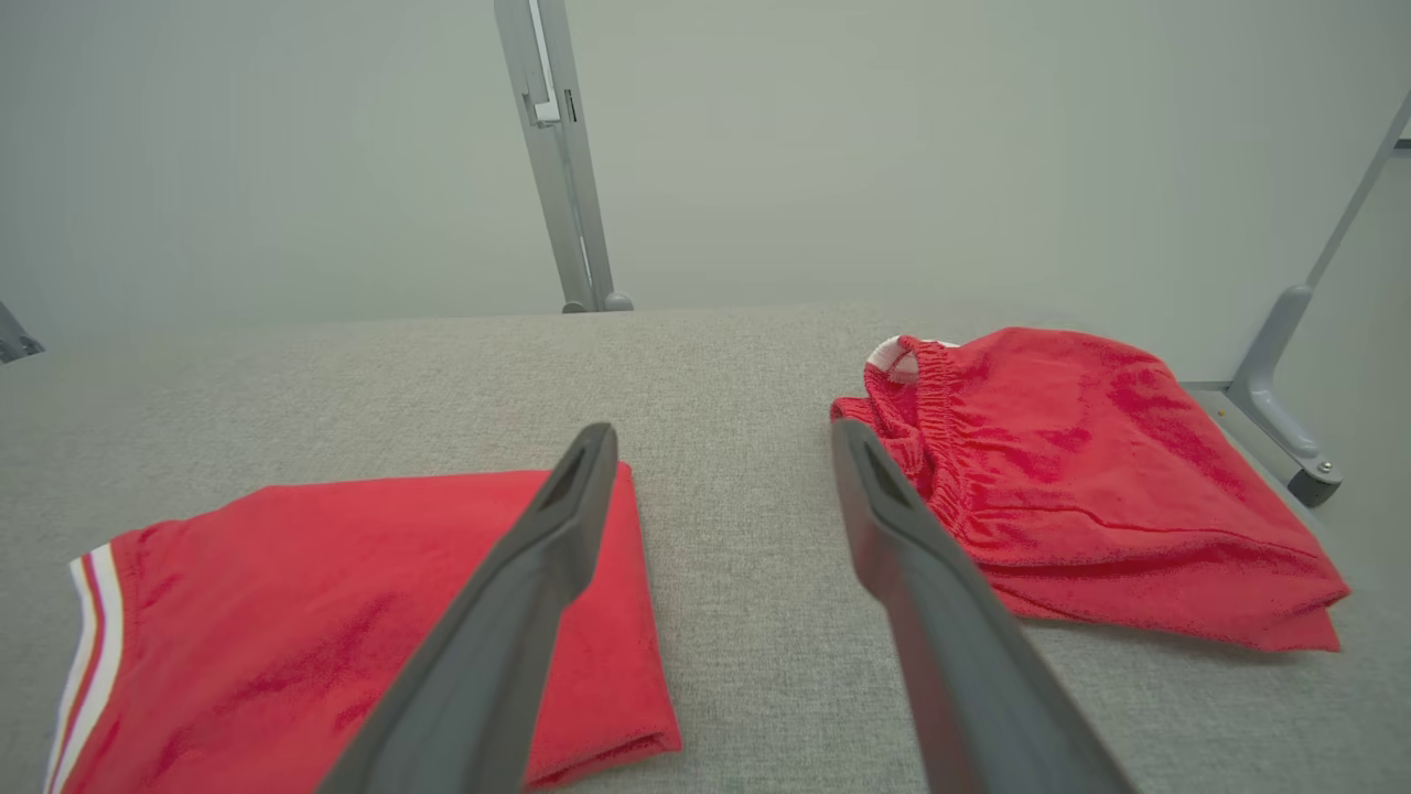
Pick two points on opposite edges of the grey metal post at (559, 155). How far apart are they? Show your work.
True size ≈ 7.1 cm
Edges: (531, 162), (588, 149)
Apparent size = √((588 − 531)² + (162 − 149)²) = 58 px
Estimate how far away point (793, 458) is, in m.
0.287
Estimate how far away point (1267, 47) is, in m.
0.534
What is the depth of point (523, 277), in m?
0.734
